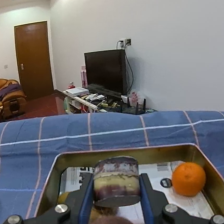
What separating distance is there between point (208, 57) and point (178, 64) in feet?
0.83

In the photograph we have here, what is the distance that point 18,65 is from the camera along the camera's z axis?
11.438 feet

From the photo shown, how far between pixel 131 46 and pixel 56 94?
10.418ft

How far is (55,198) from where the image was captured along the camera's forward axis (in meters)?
0.17

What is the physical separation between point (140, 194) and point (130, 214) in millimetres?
92

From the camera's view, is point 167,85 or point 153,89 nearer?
point 167,85

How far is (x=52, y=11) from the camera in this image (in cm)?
337.9

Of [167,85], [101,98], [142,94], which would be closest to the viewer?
[167,85]

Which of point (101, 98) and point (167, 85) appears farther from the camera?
point (101, 98)

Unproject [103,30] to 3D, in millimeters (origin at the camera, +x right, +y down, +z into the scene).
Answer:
(-107, -1020, 1813)

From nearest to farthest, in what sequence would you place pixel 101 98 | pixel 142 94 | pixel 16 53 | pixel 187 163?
pixel 187 163 < pixel 142 94 < pixel 101 98 < pixel 16 53

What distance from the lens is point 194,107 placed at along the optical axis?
1067 millimetres

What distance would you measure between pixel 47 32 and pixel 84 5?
2.17 m

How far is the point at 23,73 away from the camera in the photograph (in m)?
3.60

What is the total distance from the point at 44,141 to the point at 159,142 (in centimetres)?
19.0

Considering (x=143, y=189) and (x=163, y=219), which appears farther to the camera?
(x=143, y=189)

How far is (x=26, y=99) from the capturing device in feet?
12.48

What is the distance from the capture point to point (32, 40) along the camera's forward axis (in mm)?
3530

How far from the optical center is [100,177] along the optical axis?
98mm

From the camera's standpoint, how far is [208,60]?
2.925ft

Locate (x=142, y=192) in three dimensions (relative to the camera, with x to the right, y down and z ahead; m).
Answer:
(0.019, 0.049, 0.090)

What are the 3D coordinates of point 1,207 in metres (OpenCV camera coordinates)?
(-0.162, 0.128, 0.159)

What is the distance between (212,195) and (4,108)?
3288 mm
